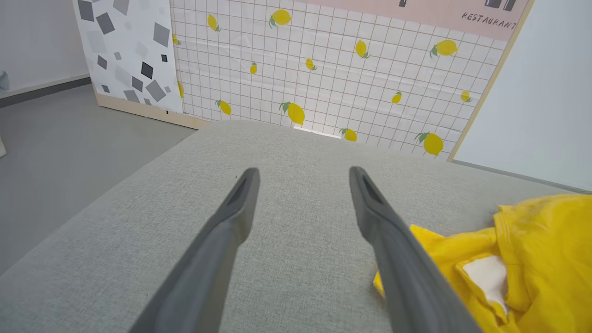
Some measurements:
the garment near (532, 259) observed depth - 7 in.
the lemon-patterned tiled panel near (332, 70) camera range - 34 in.
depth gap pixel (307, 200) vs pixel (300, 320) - 4 in.
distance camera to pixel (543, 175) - 41 in.
